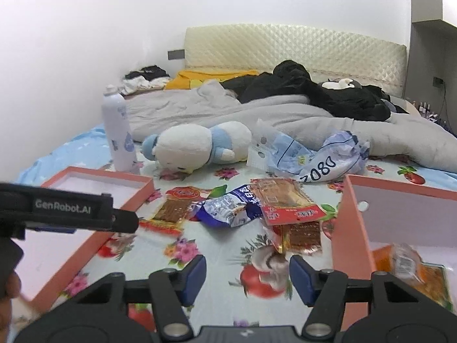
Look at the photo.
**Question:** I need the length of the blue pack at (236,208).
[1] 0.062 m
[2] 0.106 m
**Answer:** [2]

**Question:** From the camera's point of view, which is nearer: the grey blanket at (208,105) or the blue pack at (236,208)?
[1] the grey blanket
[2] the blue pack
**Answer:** [2]

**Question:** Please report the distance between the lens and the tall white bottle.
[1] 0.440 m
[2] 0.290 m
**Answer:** [1]

